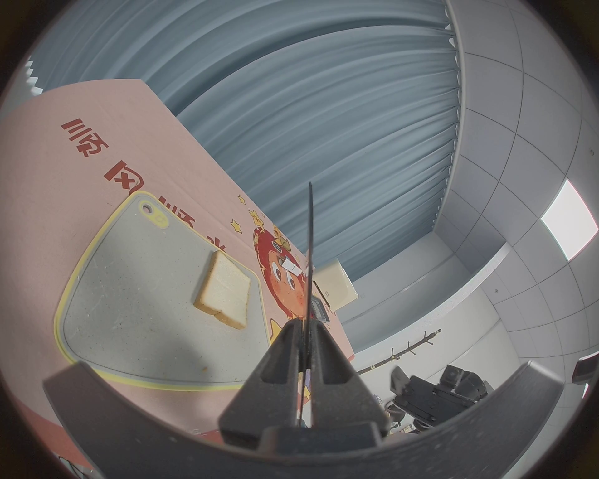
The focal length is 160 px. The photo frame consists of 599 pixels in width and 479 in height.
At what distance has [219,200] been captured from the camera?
34.0cm

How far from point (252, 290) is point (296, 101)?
1038 millimetres

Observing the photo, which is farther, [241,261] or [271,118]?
[271,118]

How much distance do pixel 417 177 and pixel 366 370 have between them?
268.3 centimetres

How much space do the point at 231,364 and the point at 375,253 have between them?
8.476 ft

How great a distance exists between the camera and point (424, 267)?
8.082 feet

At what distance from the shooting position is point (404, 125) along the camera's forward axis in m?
1.017

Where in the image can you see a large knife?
(309,249)

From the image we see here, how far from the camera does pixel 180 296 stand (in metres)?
0.141

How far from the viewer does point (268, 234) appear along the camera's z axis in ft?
1.804

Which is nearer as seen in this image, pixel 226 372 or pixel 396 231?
pixel 226 372

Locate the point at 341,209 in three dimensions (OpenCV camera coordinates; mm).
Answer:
(396, -273, 1492)

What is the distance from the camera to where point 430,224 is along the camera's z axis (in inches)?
97.37

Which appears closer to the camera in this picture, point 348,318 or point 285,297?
point 285,297

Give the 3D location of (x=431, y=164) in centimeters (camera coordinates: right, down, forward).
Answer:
(148.5, -83.5, 140.8)

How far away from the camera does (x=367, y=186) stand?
1379mm

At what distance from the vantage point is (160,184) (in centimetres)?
18.4

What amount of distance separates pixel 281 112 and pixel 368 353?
2199 mm

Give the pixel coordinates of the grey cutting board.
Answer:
[125, 299]
